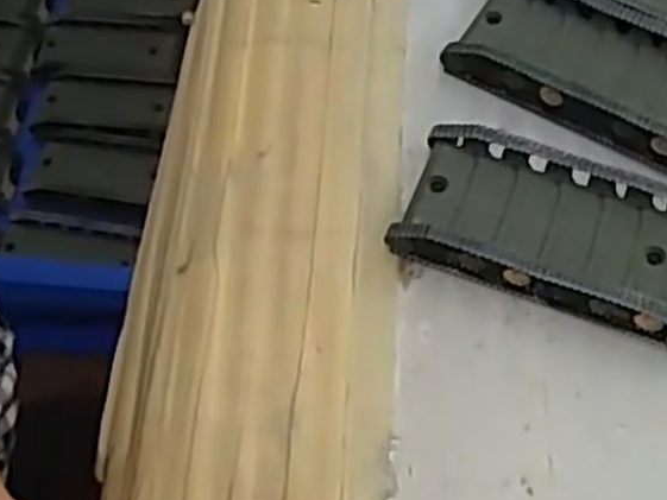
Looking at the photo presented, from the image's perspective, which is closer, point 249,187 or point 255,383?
point 255,383

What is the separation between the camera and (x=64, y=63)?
60.2cm

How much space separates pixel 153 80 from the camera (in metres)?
0.59

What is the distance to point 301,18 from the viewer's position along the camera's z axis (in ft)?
1.03

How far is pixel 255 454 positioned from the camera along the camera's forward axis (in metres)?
0.25

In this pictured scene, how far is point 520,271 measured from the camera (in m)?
0.26

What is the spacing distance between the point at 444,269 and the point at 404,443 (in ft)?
0.17

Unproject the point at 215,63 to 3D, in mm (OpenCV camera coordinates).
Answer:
(-39, -63, 317)

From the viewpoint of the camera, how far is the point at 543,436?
26.0 centimetres

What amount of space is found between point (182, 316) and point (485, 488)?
95 millimetres

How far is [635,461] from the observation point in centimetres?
25.6

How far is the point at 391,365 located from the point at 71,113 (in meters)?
0.38

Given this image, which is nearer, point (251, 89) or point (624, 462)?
point (624, 462)

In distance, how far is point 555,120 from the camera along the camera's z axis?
30.4cm

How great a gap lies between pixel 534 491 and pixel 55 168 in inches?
15.70

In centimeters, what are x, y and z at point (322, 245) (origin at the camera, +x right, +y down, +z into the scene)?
(-0.3, -0.2, 28.1)

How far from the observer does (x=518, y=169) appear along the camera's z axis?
0.28m

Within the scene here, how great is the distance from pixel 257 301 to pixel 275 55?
87mm

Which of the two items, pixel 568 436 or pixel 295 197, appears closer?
pixel 568 436

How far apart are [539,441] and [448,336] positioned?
0.04m

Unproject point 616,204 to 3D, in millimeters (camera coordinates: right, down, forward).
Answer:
(84, -13, 278)
